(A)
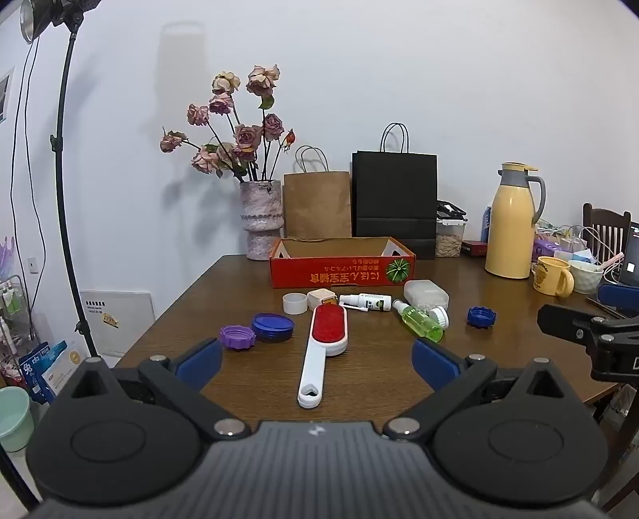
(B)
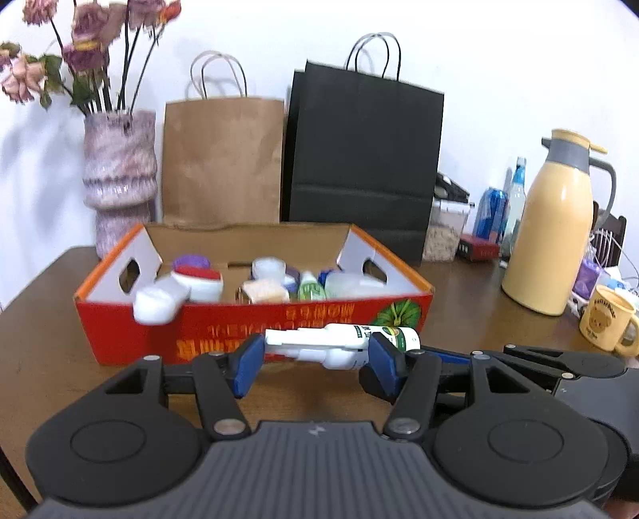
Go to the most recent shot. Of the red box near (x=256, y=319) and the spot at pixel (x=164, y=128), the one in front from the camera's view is the red box near (x=256, y=319).
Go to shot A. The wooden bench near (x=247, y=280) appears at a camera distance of 72 centimeters.
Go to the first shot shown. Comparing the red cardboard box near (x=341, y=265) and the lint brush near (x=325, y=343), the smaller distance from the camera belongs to the lint brush.
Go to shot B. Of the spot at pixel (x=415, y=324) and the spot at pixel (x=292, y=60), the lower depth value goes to the spot at pixel (x=415, y=324).
